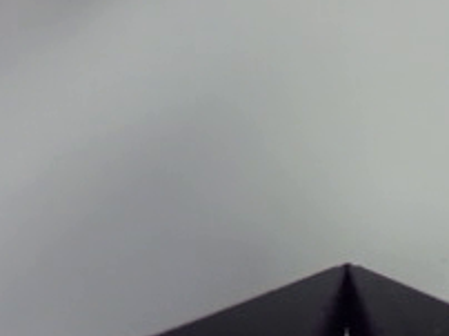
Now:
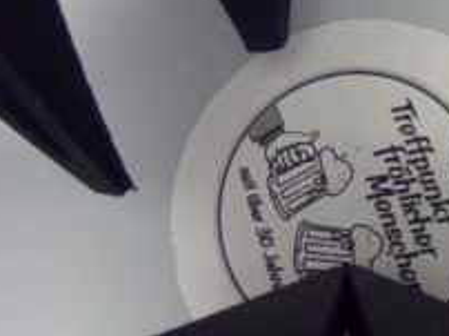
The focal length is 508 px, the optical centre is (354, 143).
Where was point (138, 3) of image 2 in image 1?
out of view
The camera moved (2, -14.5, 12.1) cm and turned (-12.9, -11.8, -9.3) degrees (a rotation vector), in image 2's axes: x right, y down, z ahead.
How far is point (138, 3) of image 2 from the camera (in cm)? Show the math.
In image 1: out of view, so can't triangulate
Estimated depth ≈ 16.6 cm
